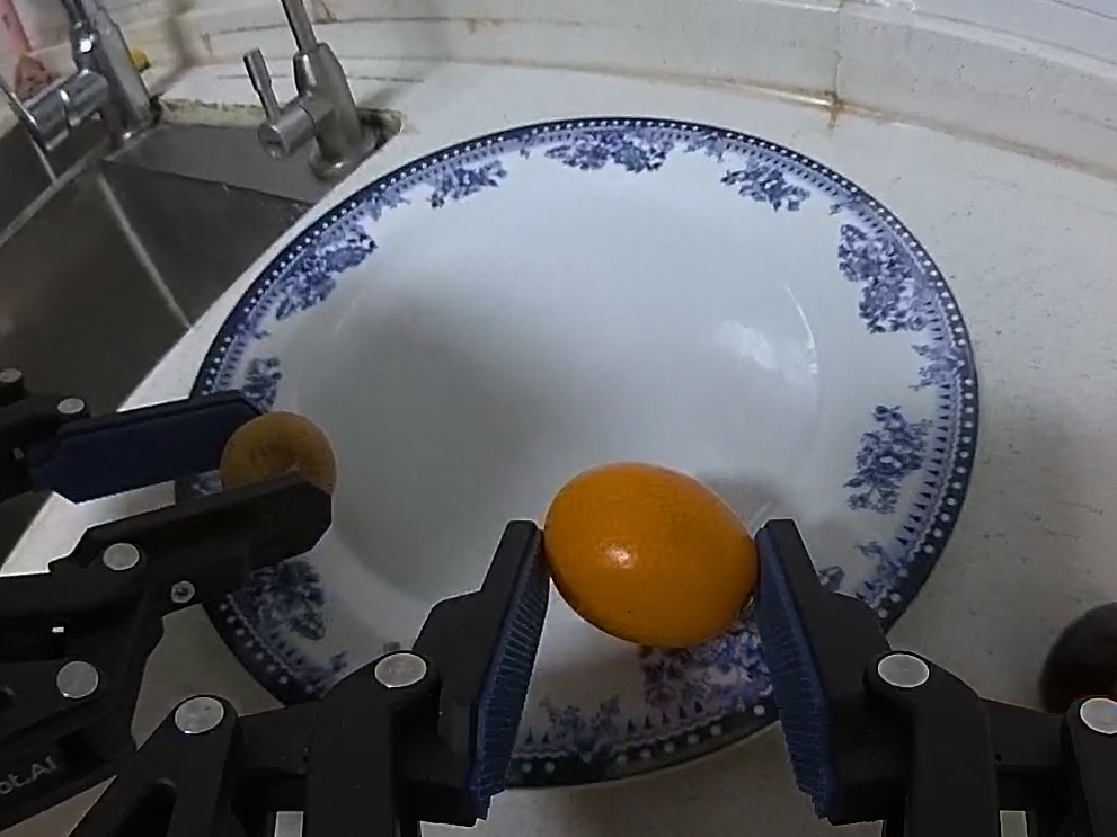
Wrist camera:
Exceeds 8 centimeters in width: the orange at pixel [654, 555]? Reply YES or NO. NO
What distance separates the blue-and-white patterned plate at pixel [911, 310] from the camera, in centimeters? The blue-and-white patterned plate at pixel [911, 310] sits about 18 centimeters away.
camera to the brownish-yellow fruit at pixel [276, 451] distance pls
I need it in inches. 5 inches from the camera.
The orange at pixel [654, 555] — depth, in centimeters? Its depth is about 11 centimeters.
